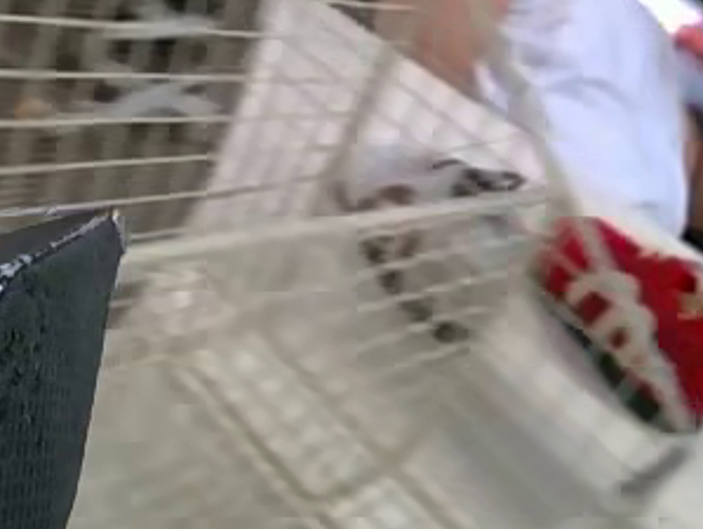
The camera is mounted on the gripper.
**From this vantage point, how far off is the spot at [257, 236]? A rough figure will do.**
19 centimetres.

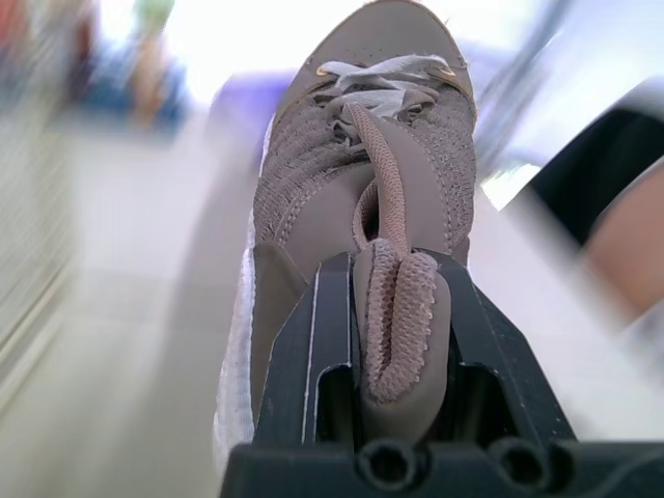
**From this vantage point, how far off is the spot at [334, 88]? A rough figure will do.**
16 centimetres.

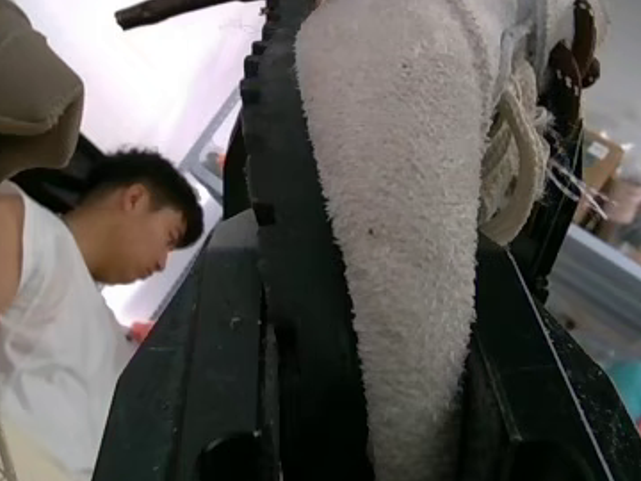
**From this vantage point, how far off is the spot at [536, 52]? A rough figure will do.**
11 centimetres.

